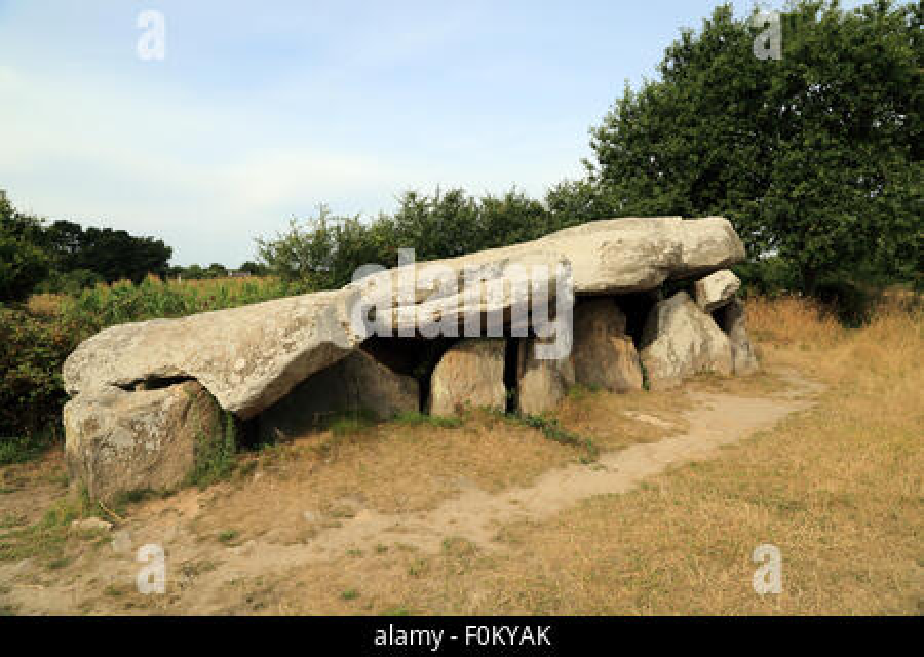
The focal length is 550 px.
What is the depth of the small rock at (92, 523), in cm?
485.0
